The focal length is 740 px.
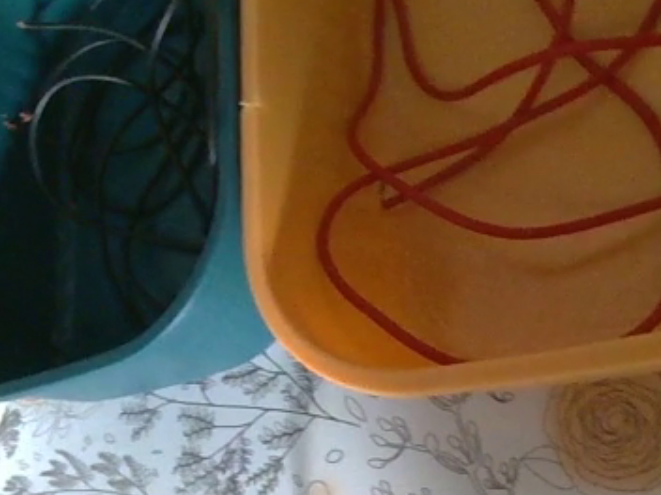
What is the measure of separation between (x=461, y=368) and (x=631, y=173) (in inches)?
3.72

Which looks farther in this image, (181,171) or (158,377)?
(181,171)

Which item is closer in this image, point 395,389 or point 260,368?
point 395,389

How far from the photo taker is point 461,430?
0.219m

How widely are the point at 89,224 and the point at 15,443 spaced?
109 millimetres

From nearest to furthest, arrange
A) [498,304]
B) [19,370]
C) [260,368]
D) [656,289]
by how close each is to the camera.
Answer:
[656,289] < [498,304] < [260,368] < [19,370]

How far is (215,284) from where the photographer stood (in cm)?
20.7

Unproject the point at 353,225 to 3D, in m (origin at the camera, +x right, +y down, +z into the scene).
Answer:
(0.007, -0.006, 0.238)

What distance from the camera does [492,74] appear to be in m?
0.247

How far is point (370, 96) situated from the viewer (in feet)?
0.885

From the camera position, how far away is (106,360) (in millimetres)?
214

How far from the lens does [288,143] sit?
224mm

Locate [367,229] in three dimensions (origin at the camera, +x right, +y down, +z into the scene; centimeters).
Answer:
(1.2, -0.5, 24.2)

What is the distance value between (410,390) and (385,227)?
0.306ft

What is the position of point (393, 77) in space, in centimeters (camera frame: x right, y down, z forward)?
(2.2, -6.0, 27.0)

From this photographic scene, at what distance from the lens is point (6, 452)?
32.9cm

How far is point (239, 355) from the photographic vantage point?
0.813 feet

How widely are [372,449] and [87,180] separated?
0.200 metres

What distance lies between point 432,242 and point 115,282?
0.149m

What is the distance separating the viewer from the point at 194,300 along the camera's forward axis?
204 mm

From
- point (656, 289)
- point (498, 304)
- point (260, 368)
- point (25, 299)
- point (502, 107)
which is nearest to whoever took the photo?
point (656, 289)

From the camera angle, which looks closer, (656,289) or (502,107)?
(656,289)

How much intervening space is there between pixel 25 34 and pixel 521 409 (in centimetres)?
30.1
